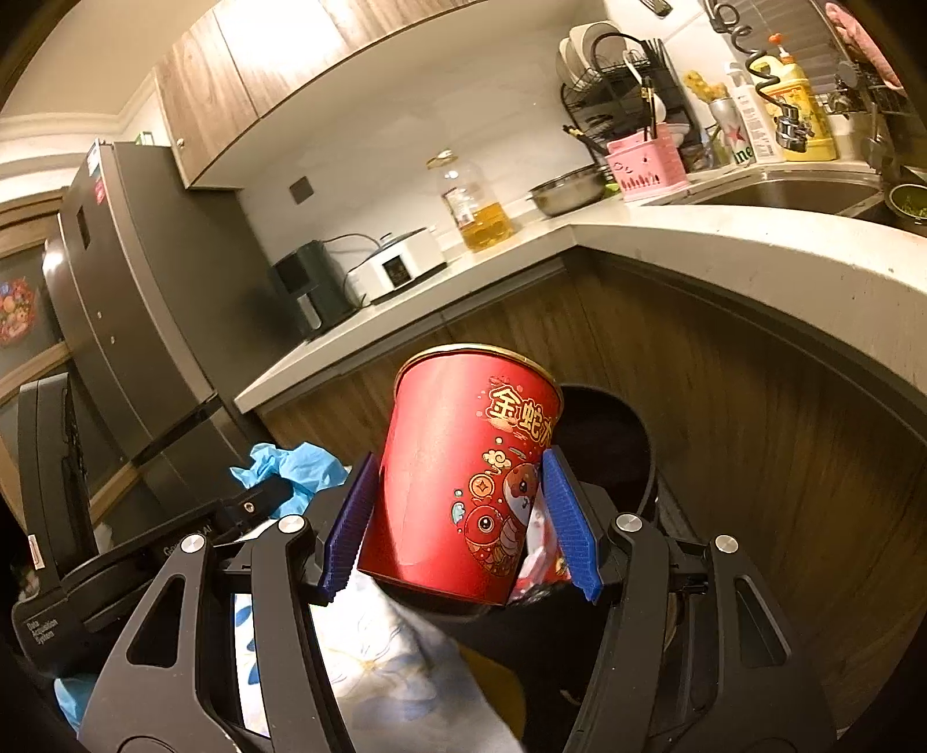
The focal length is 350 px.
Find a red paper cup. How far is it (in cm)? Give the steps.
Position in the image: (474, 411)
Edges: (384, 450), (537, 488)
Span in the image = √((537 - 384)² + (488 - 450)²) = 158 px
Actual span ≈ 5.3 cm
Depth = focal length × actual span / span in the image = 350 × 5.3 / 158 = 11.7 cm
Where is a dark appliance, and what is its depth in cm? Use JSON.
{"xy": [307, 278], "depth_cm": 106.3}
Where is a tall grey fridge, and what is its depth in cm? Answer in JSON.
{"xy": [172, 314], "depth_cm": 71.7}
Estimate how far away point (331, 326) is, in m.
1.077
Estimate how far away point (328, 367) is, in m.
0.826
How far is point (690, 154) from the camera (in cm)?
66.6
